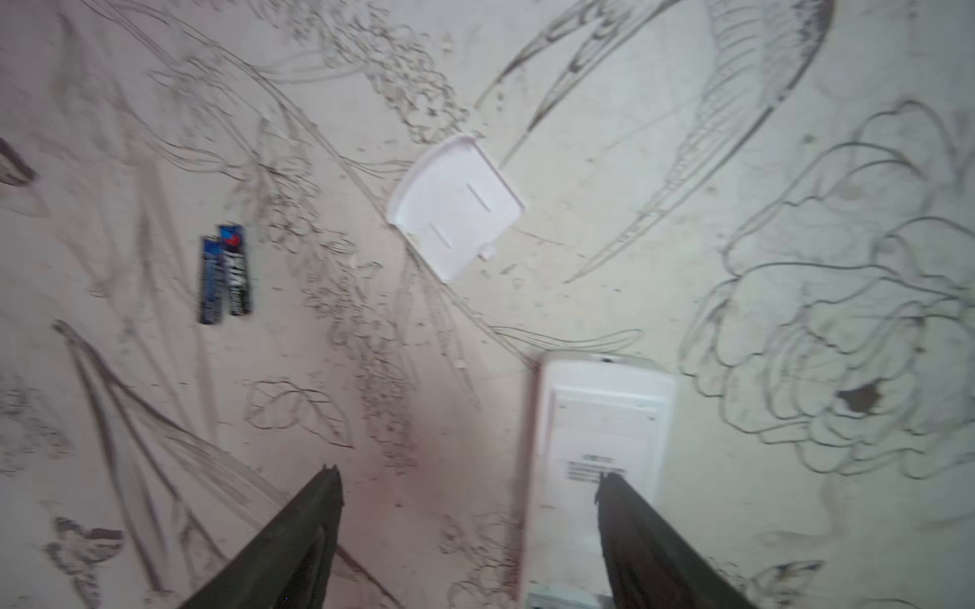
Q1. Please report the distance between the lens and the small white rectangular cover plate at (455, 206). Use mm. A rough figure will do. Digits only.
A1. 149

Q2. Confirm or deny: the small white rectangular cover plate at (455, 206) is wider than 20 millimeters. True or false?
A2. true

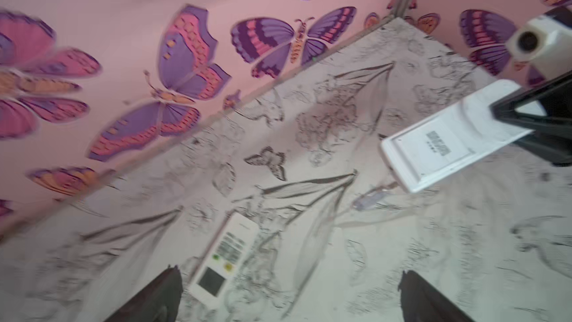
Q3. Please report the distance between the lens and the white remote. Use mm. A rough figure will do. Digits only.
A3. 364

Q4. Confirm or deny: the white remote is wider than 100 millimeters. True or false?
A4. false

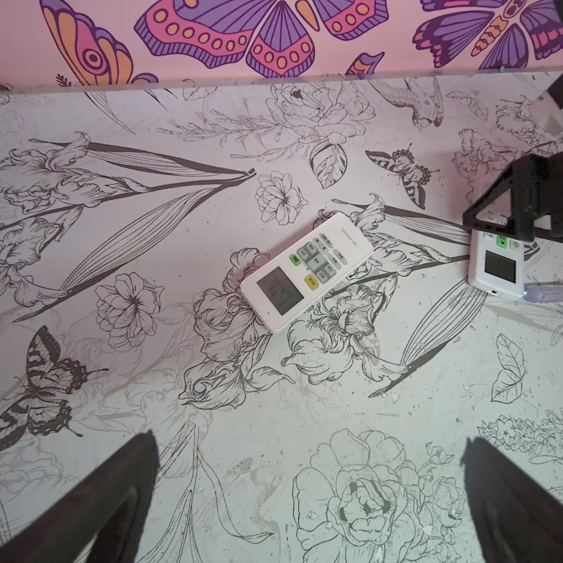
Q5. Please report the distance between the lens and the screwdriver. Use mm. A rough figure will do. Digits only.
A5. 335

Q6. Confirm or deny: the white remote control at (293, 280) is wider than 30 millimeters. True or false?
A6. true

